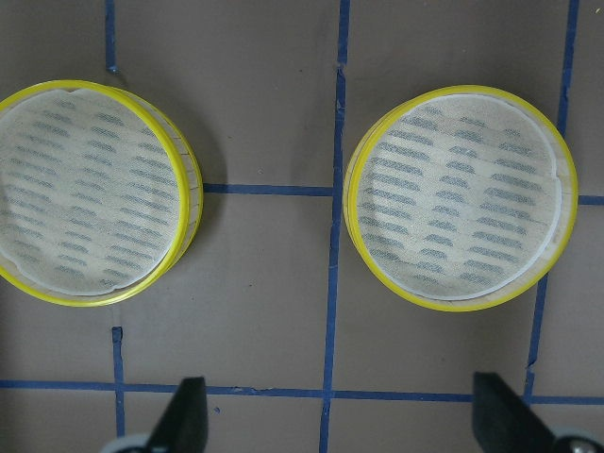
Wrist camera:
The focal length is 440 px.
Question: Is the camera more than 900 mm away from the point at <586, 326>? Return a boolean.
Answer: False

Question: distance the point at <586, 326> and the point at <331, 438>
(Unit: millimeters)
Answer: 325

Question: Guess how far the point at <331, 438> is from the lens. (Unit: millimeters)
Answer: 527

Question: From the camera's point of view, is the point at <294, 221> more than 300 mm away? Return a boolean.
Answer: True

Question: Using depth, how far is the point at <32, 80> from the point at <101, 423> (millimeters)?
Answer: 399

